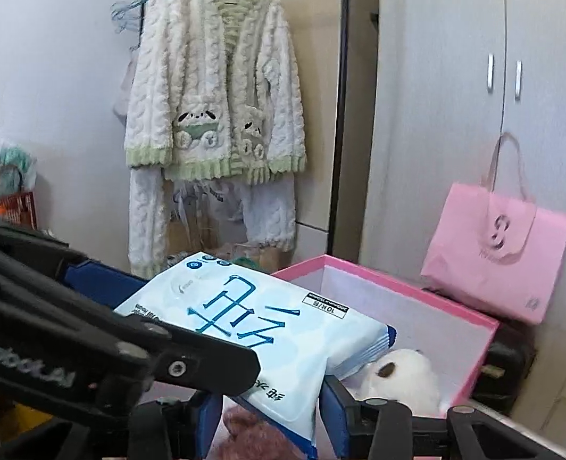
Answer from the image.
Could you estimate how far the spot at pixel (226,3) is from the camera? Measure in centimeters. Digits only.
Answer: 103.0
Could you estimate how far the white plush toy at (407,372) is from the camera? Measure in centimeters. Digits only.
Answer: 30.4
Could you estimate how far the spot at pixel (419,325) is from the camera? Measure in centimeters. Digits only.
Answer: 37.1
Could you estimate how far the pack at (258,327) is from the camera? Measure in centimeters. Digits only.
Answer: 15.7
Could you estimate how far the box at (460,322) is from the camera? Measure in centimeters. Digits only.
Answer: 34.0
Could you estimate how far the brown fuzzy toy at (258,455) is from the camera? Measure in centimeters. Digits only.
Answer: 24.2
